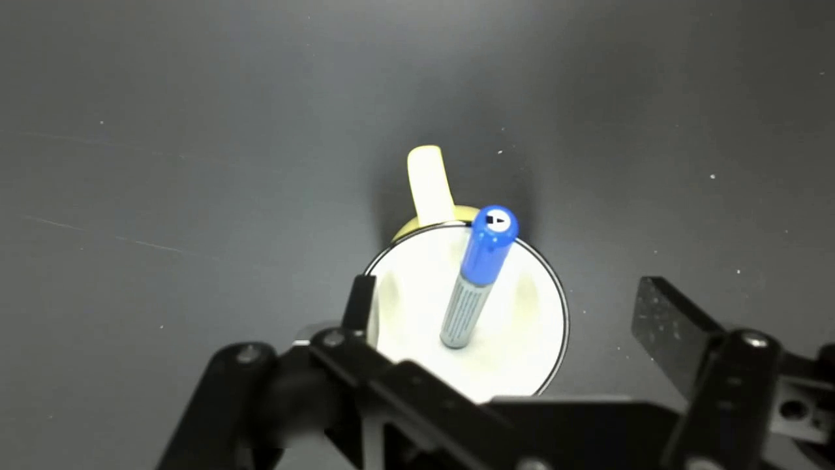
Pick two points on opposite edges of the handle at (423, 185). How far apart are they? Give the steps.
True size ≈ 1.7 cm
Opposite edges: (409, 188), (447, 181)
Apparent size = √((447 − 409)² + (188 − 181)²) = 39 px
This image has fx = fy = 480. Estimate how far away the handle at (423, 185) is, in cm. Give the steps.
Distance from the camera = focal length × true size / apparent size = 480 × 1.7 / 39 = 20.9 cm
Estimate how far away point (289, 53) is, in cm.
27.2
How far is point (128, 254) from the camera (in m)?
0.304
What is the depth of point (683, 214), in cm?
28.0
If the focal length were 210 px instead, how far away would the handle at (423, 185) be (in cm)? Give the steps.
Distance from the camera = focal length × true size / apparent size = 210 × 1.7 / 39 = 9.2 cm
